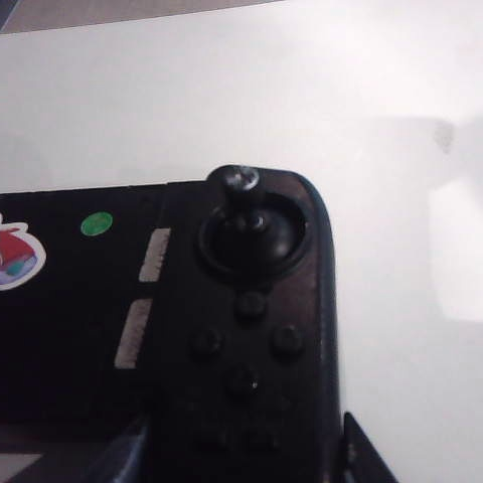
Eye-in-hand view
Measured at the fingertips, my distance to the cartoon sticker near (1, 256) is 3.8 inches.
